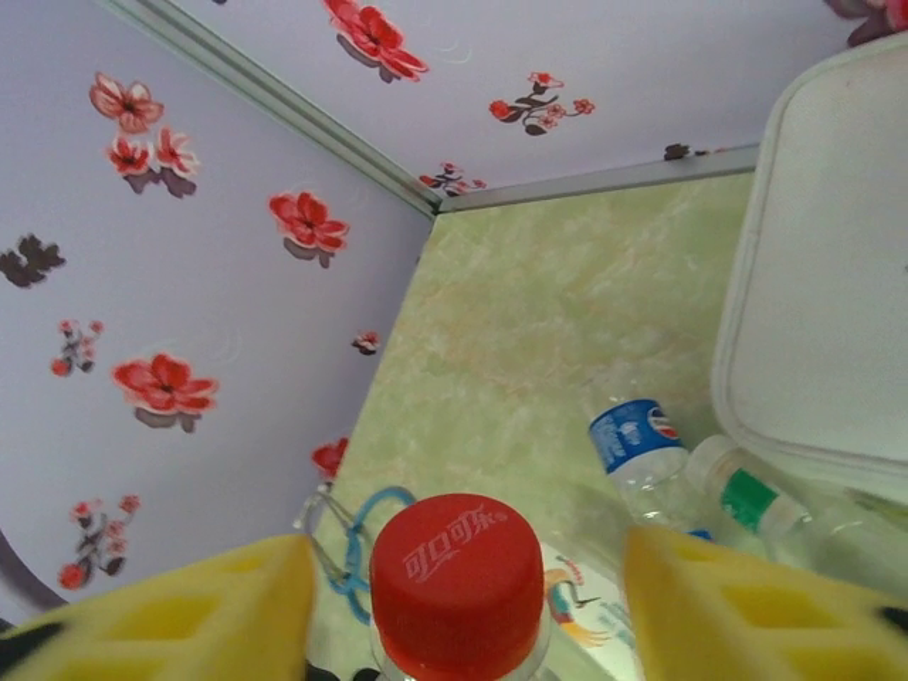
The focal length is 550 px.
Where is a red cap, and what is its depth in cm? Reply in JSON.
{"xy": [457, 575], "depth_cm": 8.7}
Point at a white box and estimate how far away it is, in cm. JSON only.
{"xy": [837, 314], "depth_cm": 28.2}
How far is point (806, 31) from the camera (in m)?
0.364
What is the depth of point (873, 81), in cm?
31.4
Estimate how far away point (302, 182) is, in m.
0.731
